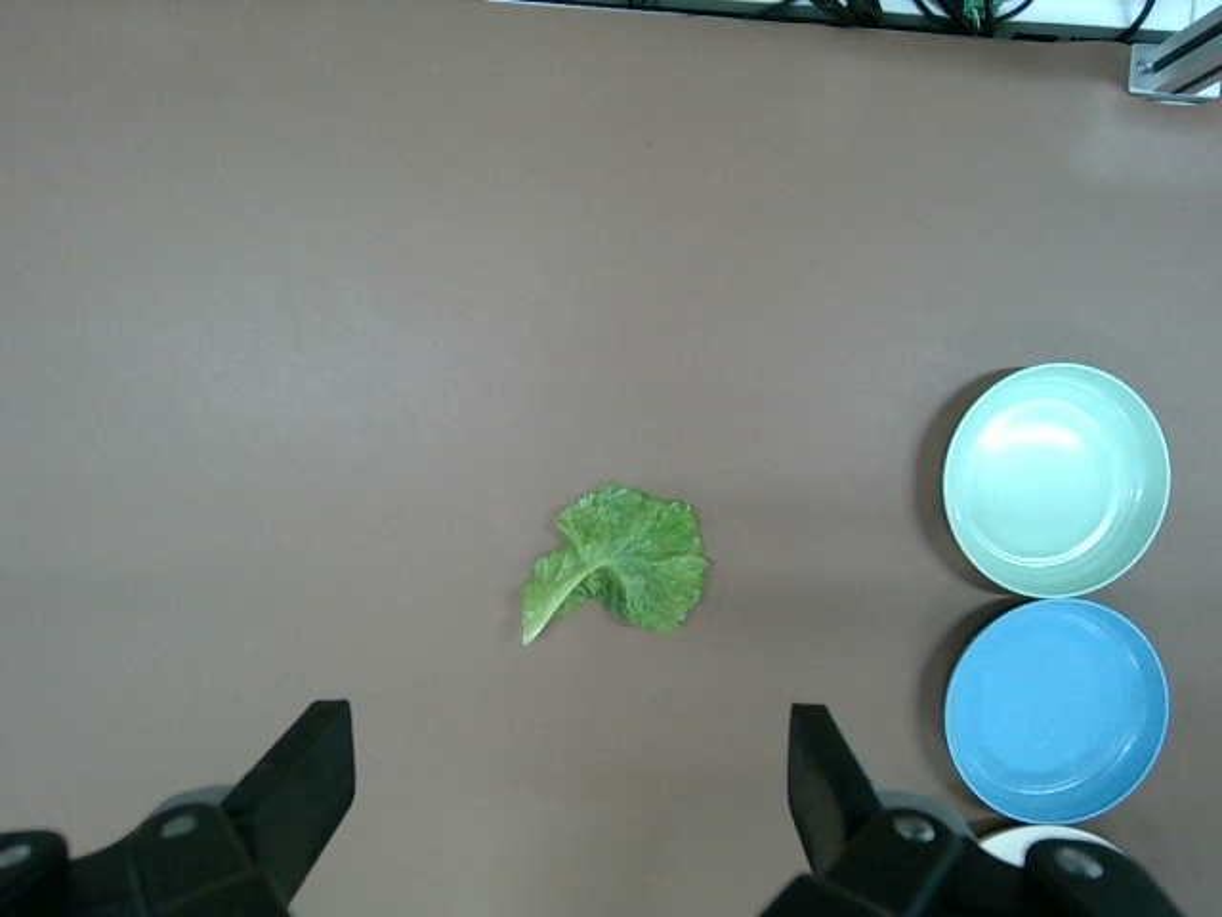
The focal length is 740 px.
Operator: Does the blue plate at <1058, 707> have a width larger than 8 centimetres? Answer yes or no.
Robot: yes
Operator: Range to the blue plate at <1058, 707>, in centimeters?
Robot: Around 64.6 centimetres.
Operator: Report the depth value at the lettuce at <634, 553>. Give it in centimeters.
Robot: Roughly 61.9 centimetres from the viewpoint.
